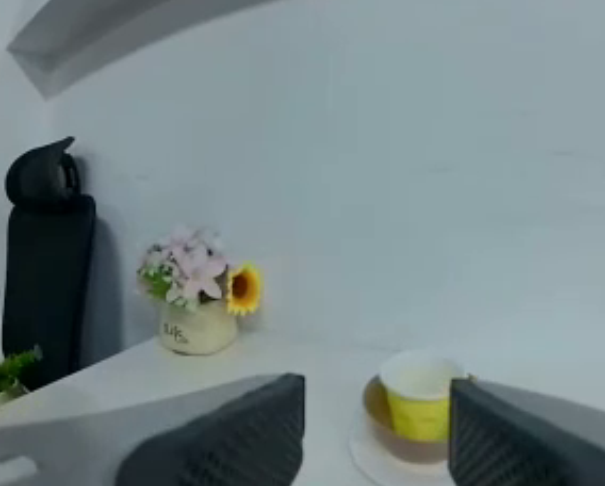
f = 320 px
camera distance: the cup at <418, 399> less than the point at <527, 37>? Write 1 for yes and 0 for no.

1

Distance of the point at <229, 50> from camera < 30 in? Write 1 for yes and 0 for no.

1

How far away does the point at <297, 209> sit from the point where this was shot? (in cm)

about 49.8 cm

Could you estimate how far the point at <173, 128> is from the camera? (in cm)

about 61.3 cm

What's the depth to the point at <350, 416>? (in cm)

about 32.9 cm

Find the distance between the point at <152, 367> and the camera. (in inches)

about 18.2 in

